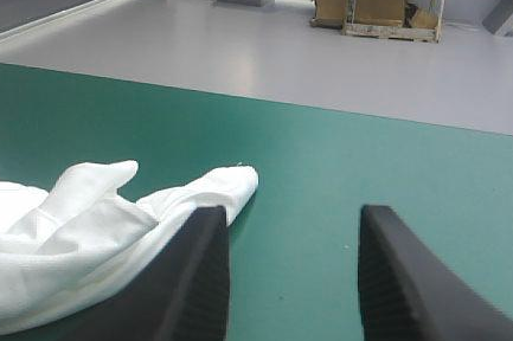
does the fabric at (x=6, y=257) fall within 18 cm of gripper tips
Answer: No
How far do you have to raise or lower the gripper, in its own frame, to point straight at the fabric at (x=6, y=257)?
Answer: Down 13.6 cm
